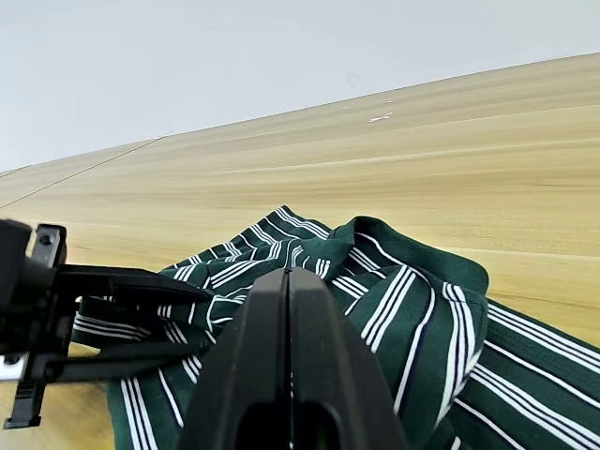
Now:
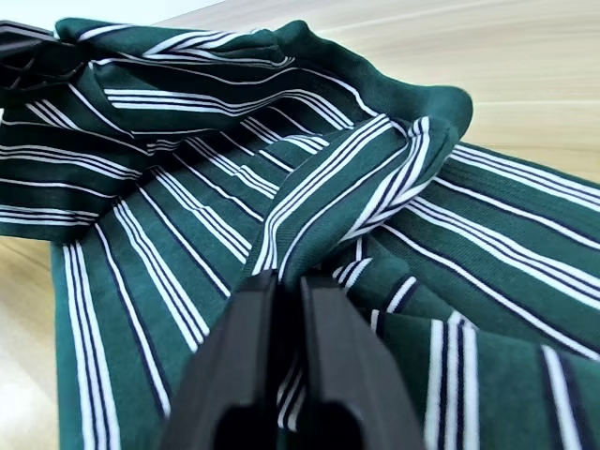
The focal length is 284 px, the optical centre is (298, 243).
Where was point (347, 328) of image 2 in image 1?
on the gripper
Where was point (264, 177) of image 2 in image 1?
hidden
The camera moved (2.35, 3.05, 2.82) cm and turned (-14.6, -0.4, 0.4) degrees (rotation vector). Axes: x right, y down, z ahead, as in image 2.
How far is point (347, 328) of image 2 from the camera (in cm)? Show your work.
Same point in image 1: it moves with the camera, so can't triangulate
Depth by eye ≈ 7.0 cm
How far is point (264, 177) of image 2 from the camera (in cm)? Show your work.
Same point in image 1: hidden, so can't triangulate
Depth by eye ≈ 15.4 cm
